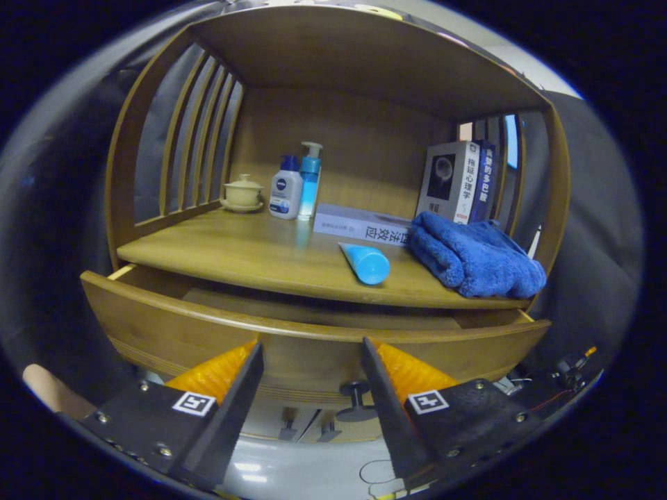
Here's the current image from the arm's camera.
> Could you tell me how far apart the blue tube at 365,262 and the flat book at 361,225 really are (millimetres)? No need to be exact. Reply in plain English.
A straight line from the blue tube at 365,262 to the flat book at 361,225 would be 181 mm long.
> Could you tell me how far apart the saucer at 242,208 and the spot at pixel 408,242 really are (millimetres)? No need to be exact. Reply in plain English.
A straight line from the saucer at 242,208 to the spot at pixel 408,242 would be 312 mm long.
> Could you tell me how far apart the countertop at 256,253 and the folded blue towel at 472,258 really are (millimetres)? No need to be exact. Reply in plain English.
A straight line from the countertop at 256,253 to the folded blue towel at 472,258 would be 230 mm long.
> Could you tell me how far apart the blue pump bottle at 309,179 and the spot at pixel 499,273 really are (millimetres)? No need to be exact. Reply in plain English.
A straight line from the blue pump bottle at 309,179 to the spot at pixel 499,273 would be 373 mm long.
